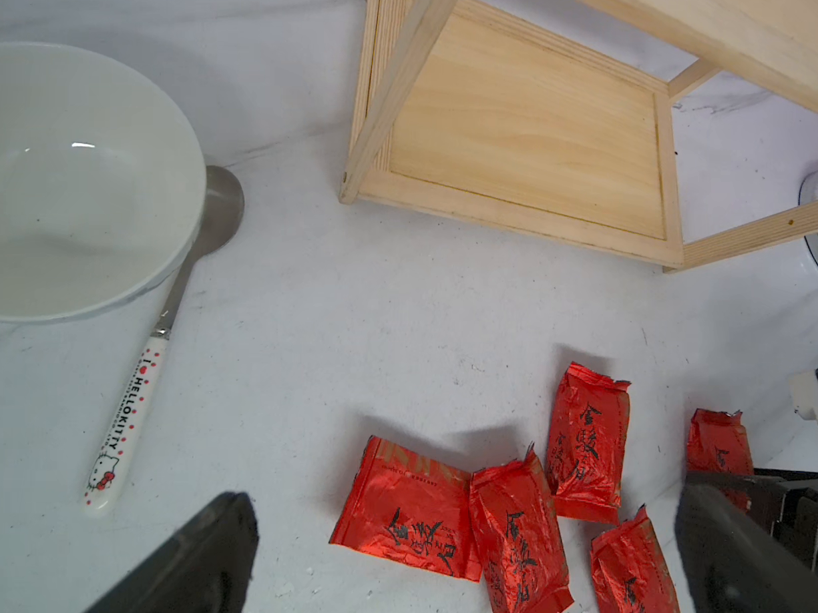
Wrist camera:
How much farther forward along the tool axis is the white bowl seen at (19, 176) than the fingertips? In inches, please. Tell me briefly.
Around 6.3 inches to go.
How far away does the spoon sit from the point where this was shot? In inches, please. Tell me briefly.
The spoon sits about 9.1 inches away.
To aim at the white bowl, where should the TCP go, across and up or down? In inches, please. Tell me briefly.
8.7 inches left and 0.7 inches up should do it.
You're trying to reach the spoon. Move left or right? Tell me briefly.
Should be left.
